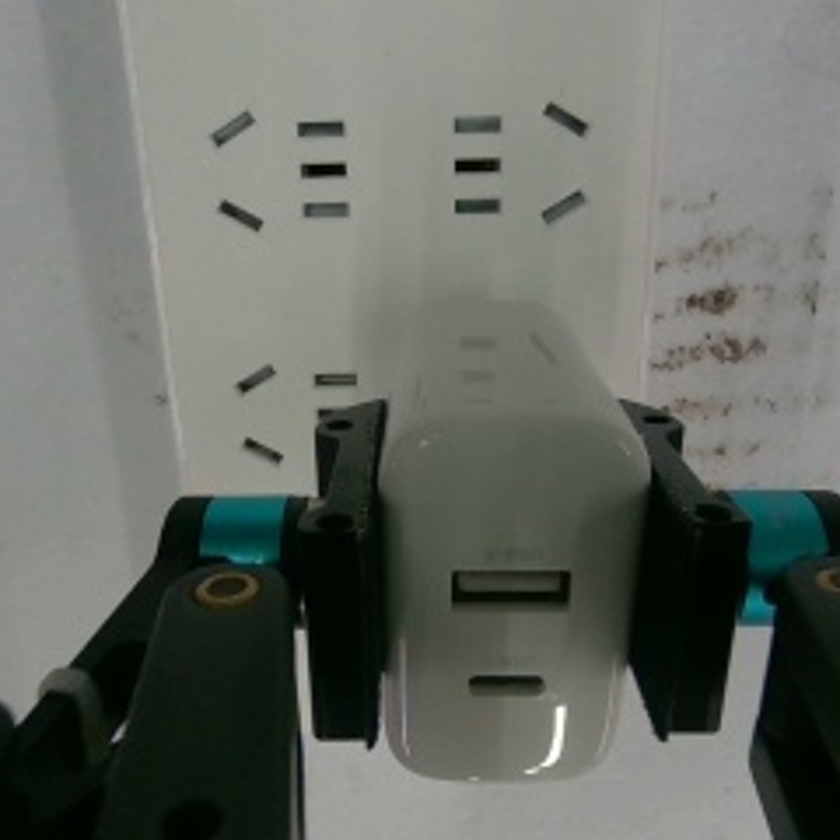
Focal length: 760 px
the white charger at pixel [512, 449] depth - 8.0 cm
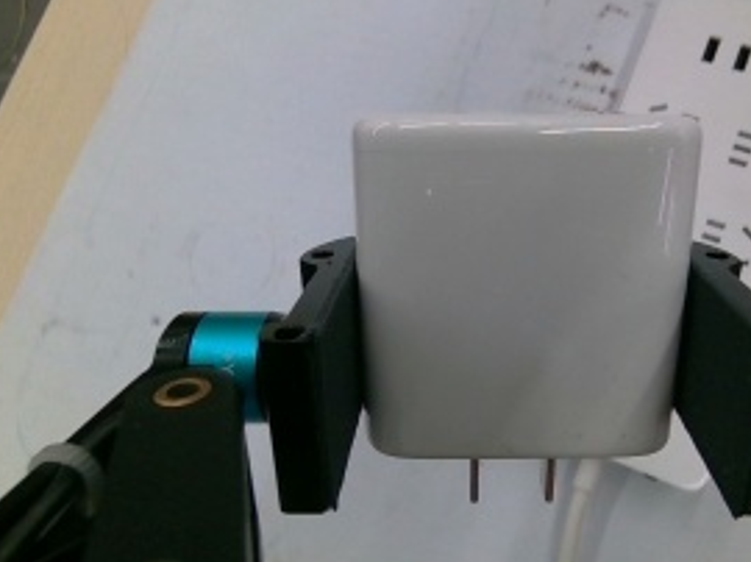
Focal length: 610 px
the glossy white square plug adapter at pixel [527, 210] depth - 8.5 cm
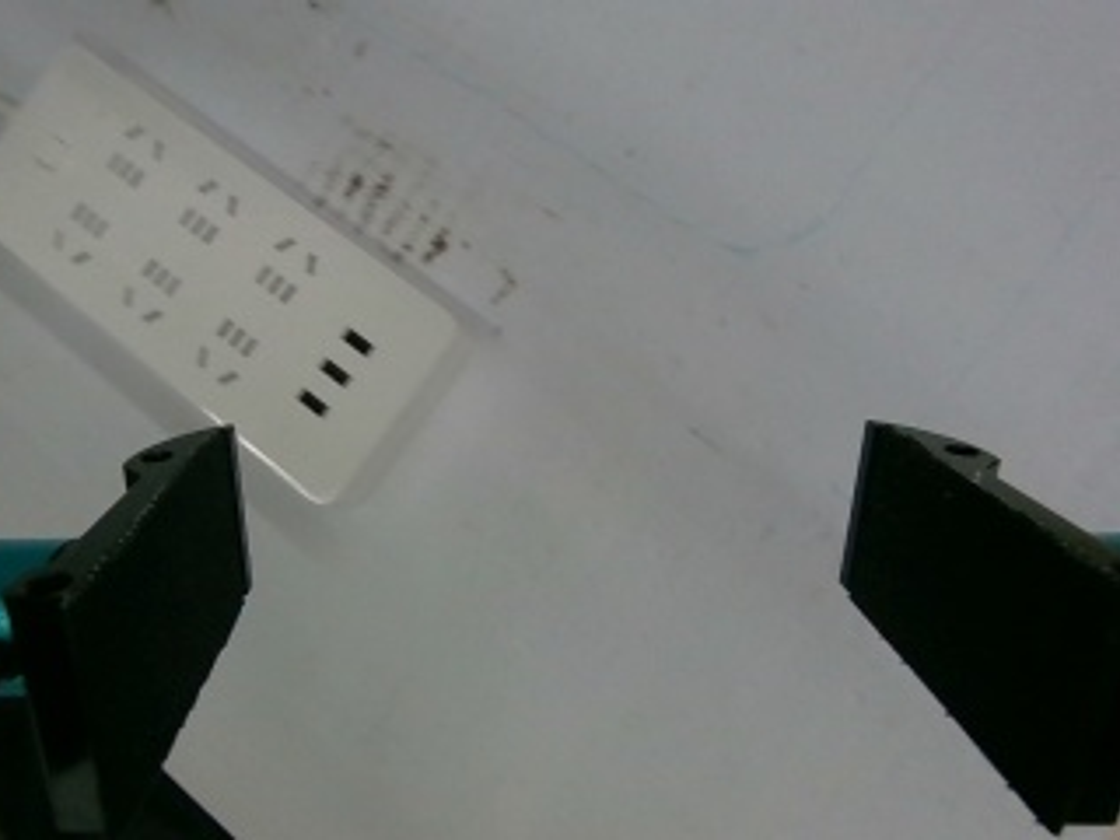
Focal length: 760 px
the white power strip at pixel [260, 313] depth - 28.9 cm
